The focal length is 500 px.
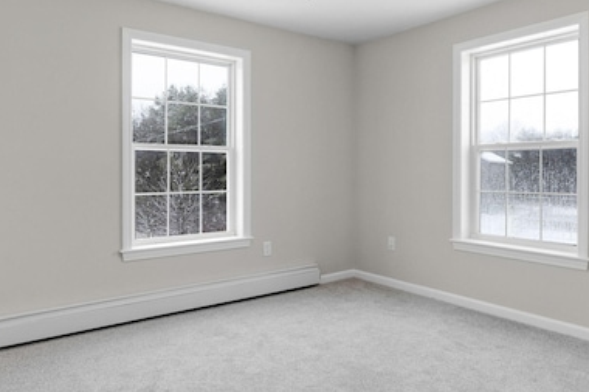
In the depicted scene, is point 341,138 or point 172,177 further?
point 341,138

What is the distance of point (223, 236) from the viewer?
4.42 meters

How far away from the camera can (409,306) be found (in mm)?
4085

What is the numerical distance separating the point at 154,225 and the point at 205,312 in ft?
2.63

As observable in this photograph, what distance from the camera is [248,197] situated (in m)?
4.41

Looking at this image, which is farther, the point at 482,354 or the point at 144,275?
the point at 144,275

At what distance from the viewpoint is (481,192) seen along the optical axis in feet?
13.2

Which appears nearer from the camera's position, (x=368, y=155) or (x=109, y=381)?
(x=109, y=381)

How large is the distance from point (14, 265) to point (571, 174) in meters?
3.83

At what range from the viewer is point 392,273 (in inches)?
187

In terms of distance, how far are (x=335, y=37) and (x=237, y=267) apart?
239 centimetres

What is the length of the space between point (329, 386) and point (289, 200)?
2.28m

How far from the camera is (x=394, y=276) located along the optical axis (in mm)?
4727

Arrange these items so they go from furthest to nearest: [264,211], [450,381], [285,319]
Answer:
[264,211] → [285,319] → [450,381]

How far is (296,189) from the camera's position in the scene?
4.74 metres

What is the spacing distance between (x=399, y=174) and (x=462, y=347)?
1904mm

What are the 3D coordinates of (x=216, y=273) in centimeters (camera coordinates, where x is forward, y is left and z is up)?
(427, 65, -65)

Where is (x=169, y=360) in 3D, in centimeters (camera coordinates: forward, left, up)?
(305, 73, -97)

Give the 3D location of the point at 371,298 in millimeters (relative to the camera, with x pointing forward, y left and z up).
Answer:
(4349, -683, -893)

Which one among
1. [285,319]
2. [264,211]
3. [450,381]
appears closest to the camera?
[450,381]

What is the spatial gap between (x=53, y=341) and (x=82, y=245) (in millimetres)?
652

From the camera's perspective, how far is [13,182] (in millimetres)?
3369

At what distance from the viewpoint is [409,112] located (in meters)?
4.46
